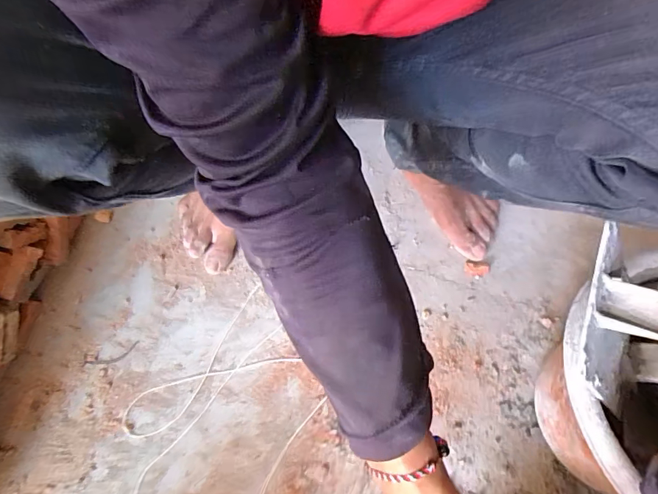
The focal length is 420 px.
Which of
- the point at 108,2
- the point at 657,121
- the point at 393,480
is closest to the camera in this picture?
the point at 108,2

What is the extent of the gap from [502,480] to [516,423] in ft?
0.199

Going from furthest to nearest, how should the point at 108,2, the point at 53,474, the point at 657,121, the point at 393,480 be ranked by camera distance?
the point at 53,474 > the point at 393,480 > the point at 657,121 > the point at 108,2

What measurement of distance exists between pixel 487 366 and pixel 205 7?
463mm

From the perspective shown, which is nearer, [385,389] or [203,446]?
[385,389]

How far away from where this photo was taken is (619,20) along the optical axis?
0.835 feet

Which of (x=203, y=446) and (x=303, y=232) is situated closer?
(x=303, y=232)

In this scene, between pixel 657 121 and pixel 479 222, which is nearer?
pixel 657 121

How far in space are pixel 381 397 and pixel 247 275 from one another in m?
0.302

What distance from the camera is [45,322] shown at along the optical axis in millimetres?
465

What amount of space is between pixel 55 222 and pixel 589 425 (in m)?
0.552

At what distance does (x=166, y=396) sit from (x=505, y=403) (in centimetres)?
37.9

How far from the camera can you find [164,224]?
0.536 meters

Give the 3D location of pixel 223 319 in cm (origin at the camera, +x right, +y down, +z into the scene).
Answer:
(-12.8, 8.8, 50.4)

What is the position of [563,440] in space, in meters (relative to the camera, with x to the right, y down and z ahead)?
(0.221, 0.183, 0.419)

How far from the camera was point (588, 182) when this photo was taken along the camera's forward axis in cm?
28.5

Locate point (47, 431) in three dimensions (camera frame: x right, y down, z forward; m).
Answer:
(-0.310, 0.203, 0.444)

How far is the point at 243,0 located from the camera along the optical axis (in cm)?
18.3

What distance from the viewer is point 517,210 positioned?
0.563 meters

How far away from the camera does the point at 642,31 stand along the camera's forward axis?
244 millimetres

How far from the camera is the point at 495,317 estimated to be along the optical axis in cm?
52.0

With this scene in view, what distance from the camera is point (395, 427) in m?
0.256

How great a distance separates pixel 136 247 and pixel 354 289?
1.216ft
